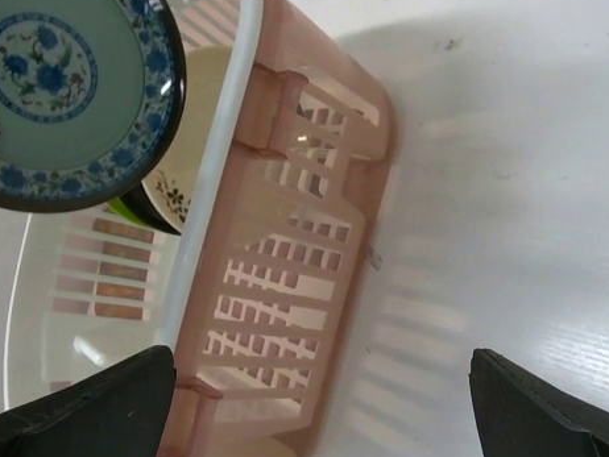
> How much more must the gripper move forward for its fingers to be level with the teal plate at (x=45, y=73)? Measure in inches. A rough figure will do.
7 inches
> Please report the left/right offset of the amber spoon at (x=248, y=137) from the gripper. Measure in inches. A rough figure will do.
no amber spoon in this image
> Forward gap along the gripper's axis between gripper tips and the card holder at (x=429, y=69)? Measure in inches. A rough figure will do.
card holder not visible
